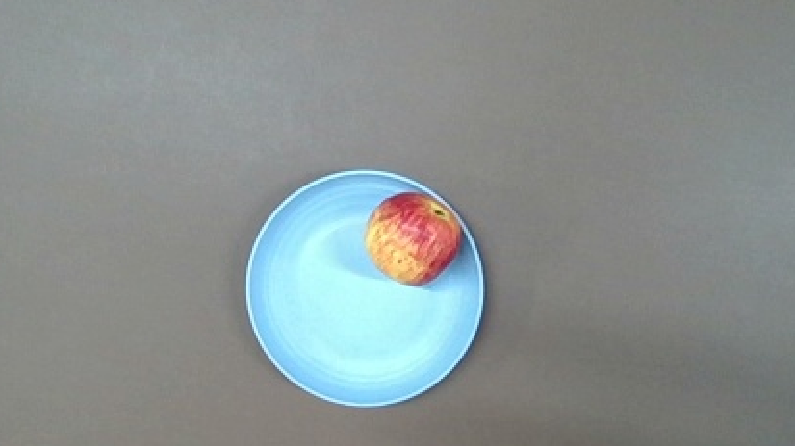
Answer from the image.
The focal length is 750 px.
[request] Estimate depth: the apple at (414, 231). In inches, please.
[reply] 22.2 inches
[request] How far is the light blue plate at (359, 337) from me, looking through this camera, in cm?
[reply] 64.9 centimetres
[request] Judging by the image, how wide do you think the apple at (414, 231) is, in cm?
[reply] 7.1 centimetres
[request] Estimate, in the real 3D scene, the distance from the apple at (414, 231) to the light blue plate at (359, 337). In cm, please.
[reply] 12.7 centimetres
